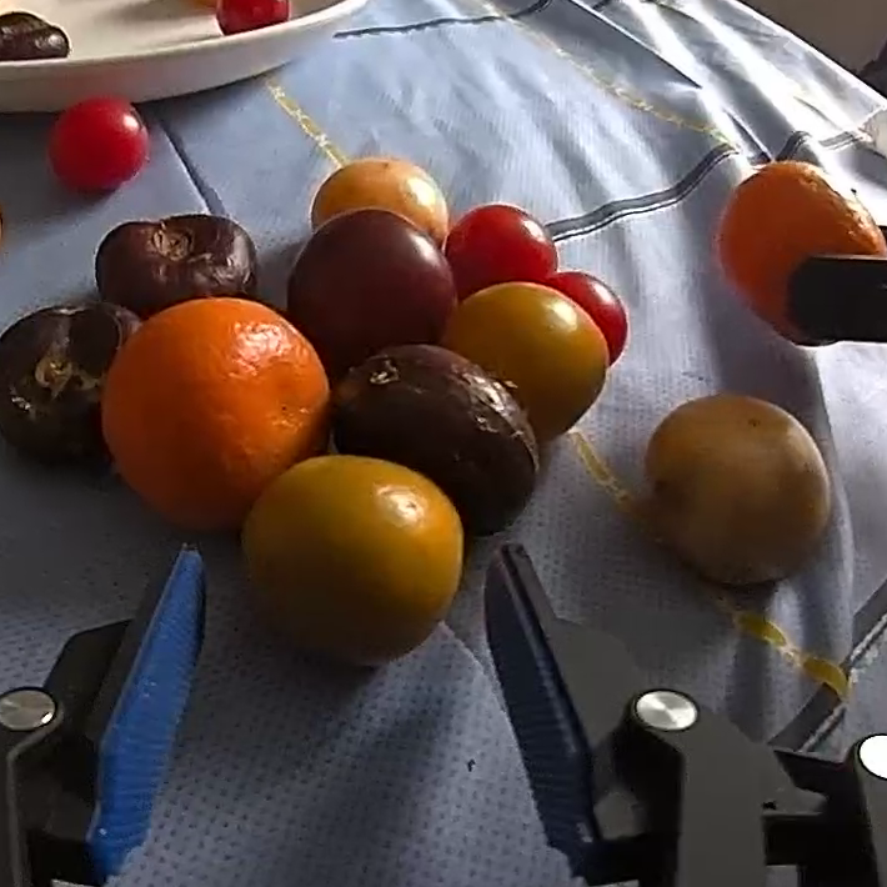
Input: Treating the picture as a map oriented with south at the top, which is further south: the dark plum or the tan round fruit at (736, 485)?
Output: the dark plum
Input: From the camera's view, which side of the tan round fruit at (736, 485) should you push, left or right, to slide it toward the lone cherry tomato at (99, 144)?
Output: right
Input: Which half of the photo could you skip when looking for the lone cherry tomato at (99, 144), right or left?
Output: right
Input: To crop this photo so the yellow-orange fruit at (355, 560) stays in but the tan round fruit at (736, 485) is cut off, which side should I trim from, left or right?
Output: right
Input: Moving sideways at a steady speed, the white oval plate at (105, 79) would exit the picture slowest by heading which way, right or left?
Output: right
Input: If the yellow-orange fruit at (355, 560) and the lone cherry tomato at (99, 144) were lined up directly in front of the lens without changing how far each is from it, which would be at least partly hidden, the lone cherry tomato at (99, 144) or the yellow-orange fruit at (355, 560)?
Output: the lone cherry tomato
